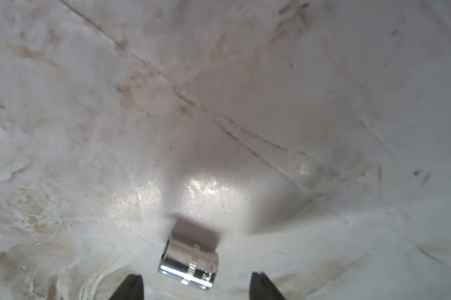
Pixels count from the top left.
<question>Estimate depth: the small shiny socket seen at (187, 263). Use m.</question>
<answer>~0.101 m.</answer>
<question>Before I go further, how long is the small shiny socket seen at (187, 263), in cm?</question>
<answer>~2.6 cm.</answer>
